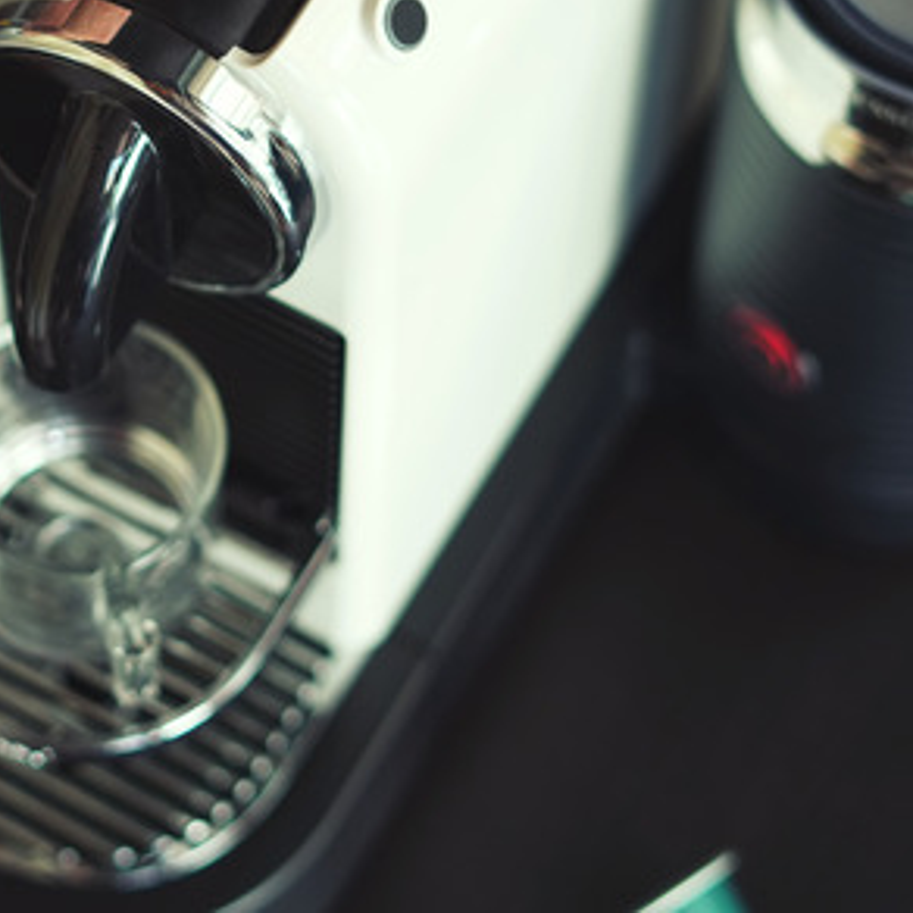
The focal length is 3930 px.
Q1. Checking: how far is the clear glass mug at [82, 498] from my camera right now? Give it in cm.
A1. Along the camera's viewing axis, the clear glass mug at [82, 498] is 85.9cm out.

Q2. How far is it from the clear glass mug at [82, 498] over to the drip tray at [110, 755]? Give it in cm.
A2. The distance of the clear glass mug at [82, 498] from the drip tray at [110, 755] is about 6.2cm.

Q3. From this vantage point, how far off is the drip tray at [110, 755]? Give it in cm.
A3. Looking through the camera, the drip tray at [110, 755] is about 87.8cm away.

